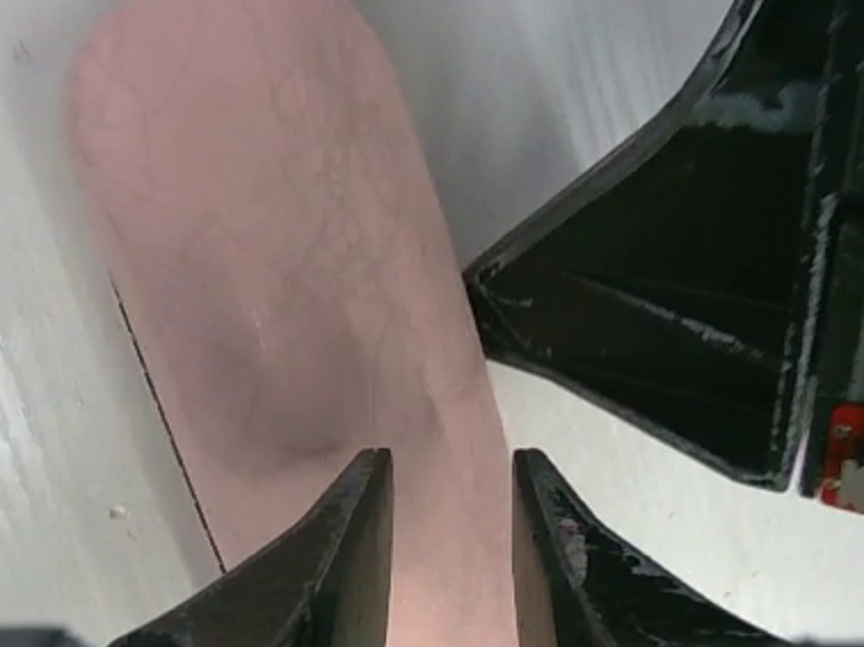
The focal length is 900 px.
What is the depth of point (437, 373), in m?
0.17
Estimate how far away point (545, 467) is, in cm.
13.1
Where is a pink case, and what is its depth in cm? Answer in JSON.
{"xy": [266, 218], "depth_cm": 15.5}
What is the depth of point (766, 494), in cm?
24.5
